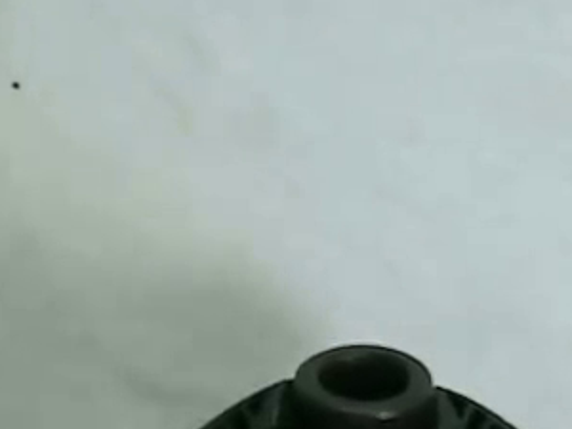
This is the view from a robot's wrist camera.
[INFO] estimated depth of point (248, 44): 5 inches
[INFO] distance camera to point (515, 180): 6 inches
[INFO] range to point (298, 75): 6 inches
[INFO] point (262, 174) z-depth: 6 inches
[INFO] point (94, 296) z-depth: 6 inches
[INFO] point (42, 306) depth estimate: 6 inches
